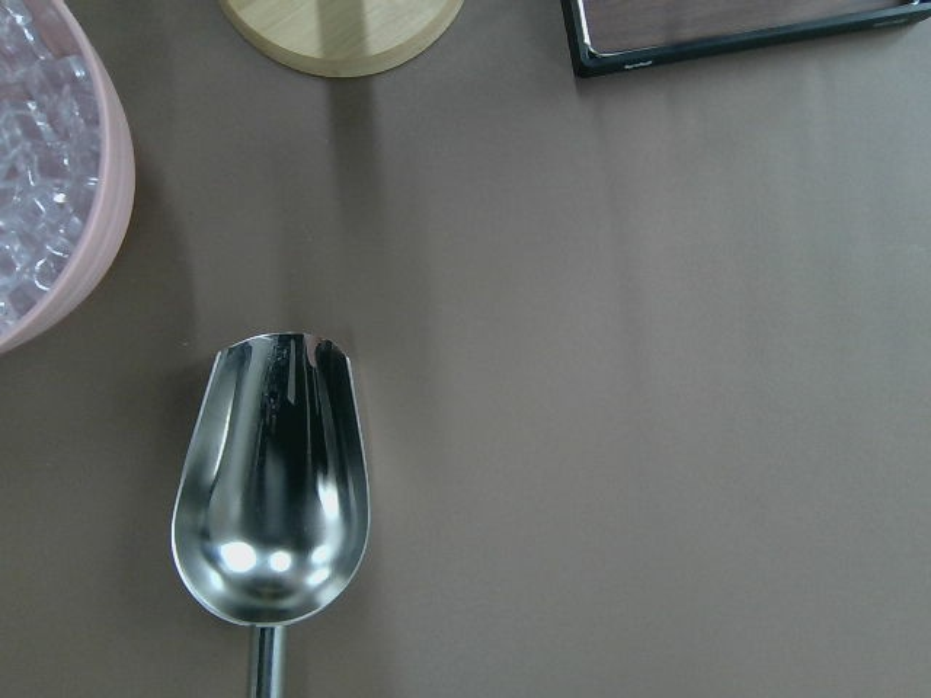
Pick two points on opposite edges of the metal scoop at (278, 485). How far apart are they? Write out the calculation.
Real span ~ 15.0 cm
Opposite edges: (246, 625), (314, 338)
Apparent span = sqrt((314 - 246)**2 + (625 - 338)**2) = 295 px
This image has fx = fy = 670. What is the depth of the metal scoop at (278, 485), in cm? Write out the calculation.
Depth = focal length * real span / apparent span = 670 * 15.0 / 295 = 34.1 cm
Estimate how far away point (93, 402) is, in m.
0.377
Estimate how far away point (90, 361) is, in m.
0.377
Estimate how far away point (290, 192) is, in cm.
38.3
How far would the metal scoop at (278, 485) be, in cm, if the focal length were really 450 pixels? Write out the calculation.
Depth = focal length * real span / apparent span = 450 * 15.0 / 295 = 22.9 cm
